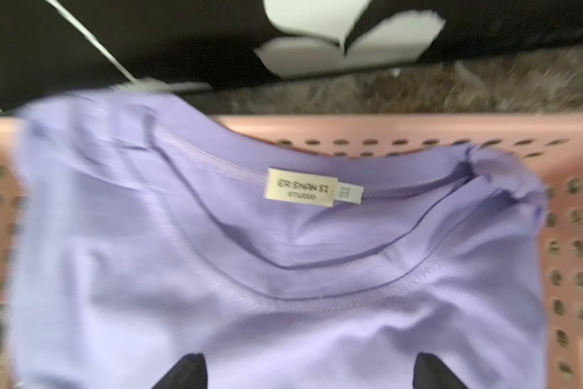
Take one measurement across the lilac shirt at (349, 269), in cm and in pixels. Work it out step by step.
Actual span ~ 25.5 cm
Endpoints: (14, 269), (538, 269)
Span in pixels = 538 - 14 = 524 px
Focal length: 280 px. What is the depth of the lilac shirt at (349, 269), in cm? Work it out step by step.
Depth = focal length * actual span / span in pixels = 280 * 25.5 / 524 = 13.6 cm
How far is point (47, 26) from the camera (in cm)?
18.0
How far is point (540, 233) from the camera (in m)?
0.160
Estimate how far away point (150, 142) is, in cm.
13.8
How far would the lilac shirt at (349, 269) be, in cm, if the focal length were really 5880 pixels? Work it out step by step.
Depth = focal length * actual span / span in pixels = 5880 * 25.5 / 524 = 286.1 cm
